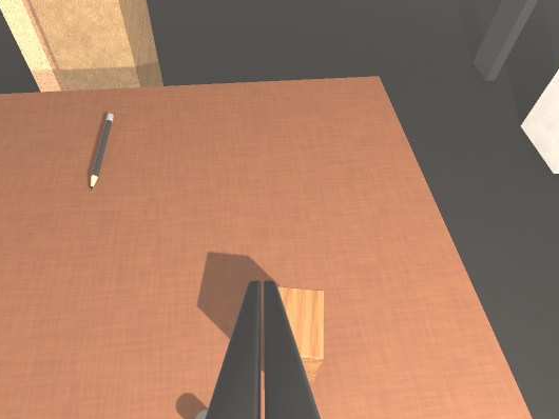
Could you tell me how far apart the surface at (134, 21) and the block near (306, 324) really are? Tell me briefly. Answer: Just about 1.35 m.
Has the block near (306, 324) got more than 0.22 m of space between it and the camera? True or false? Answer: true
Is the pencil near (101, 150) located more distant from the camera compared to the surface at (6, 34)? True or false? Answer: false
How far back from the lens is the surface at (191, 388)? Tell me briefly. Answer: Depth: 0.33 m.
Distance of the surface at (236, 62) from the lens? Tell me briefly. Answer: About 2.15 m.
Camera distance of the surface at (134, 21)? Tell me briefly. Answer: Maybe 1.36 m.
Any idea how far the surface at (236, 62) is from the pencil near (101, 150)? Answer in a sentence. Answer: It comes to 1.81 m.
